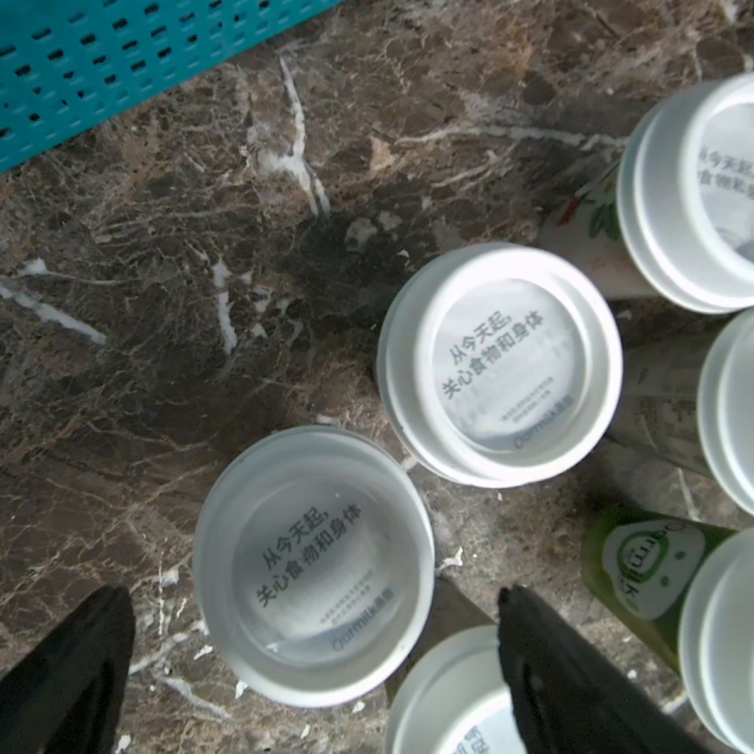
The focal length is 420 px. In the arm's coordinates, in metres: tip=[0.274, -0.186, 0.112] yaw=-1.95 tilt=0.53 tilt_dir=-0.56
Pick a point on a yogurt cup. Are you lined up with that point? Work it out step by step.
Yogurt cup: at (314, 540)
Spot straight below the gripper: (307, 566)
Gap right in the picture ≈ 0.003 m
Gap up in the picture ≈ 0.006 m
Picture right, in the arm's axes = (cos(yaw), sin(yaw)) = (cos(-1.95), sin(-1.95)) = (-0.370, -0.929)
Picture up, in the arm's axes = (-sin(yaw), cos(yaw)) = (0.929, -0.370)
Move = gap right × picture right + gap up × picture up = 0.003 × (-0.370, -0.929) + 0.006 × (0.929, -0.370) = (0.004, -0.005) m
Target = tip + move = (0.274, -0.186) + (0.004, -0.005) = (0.278, -0.191) m
Distance to move = √(0.004² + (-0.005)²) = 0.006 m
Lined up (within 0.02 m)? 0.006 < 0.02, so yes
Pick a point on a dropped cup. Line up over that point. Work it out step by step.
Dropped cup: at (724, 213)
Spot straight below the gripper: (307, 566)
Gap right in the picture ≈ 0.141 m
Gap up in the picture ≈ 0.099 m
Picture right, in the arm's axes = (cos(yaw), sin(yaw)) = (cos(-1.95), sin(-1.95)) = (-0.370, -0.929)
Picture up, in the arm's axes = (-sin(yaw), cos(yaw)) = (0.929, -0.370)
Move = gap right × picture right + gap up × picture up = 0.141 × (-0.370, -0.929) + 0.099 × (0.929, -0.370) = (0.040, -0.168) m
Target = tip + move = (0.274, -0.186) + (0.040, -0.168) = (0.314, -0.354) m
Distance to move = √(0.040² + (-0.168)²) = 0.173 m
Already lined up (within 0.02 m)? 0.173 ≥ 0.02, so no
